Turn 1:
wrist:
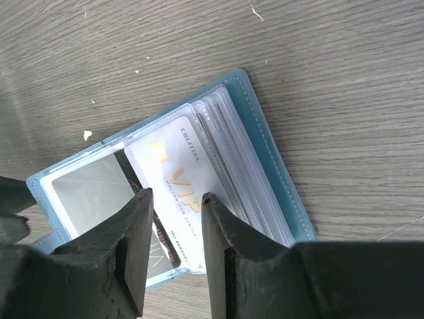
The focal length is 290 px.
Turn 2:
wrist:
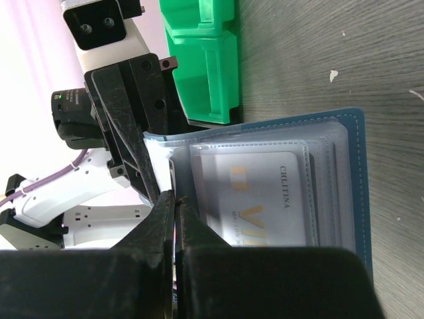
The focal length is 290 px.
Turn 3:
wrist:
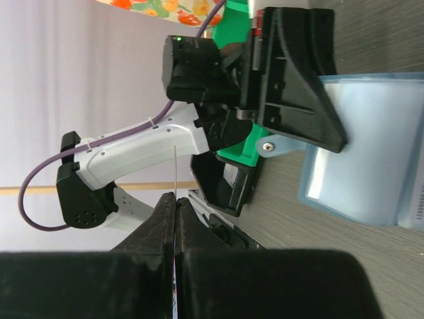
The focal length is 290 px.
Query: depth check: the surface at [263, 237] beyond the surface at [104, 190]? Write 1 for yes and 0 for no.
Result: 1
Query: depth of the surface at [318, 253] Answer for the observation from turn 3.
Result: About 0.035 m from the camera.
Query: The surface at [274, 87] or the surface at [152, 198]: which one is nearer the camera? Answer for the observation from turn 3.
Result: The surface at [274, 87] is closest.
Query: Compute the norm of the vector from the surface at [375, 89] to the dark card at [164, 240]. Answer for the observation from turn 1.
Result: Roughly 0.135 m in a straight line.
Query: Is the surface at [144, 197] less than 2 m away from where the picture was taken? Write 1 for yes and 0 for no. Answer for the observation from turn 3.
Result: 1
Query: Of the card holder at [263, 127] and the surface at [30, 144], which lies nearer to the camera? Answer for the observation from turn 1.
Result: The card holder at [263, 127] is closer.
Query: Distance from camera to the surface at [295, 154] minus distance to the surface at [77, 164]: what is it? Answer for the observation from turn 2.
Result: Depth difference is -0.266 m.
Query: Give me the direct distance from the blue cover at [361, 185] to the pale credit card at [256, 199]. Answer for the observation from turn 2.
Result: 0.040 m or so.
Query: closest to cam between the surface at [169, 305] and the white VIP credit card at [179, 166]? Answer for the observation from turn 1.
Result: That would be the white VIP credit card at [179, 166].
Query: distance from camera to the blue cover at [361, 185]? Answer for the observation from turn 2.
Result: Around 0.114 m.
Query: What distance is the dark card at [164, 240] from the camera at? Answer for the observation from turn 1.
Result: Roughly 0.174 m.
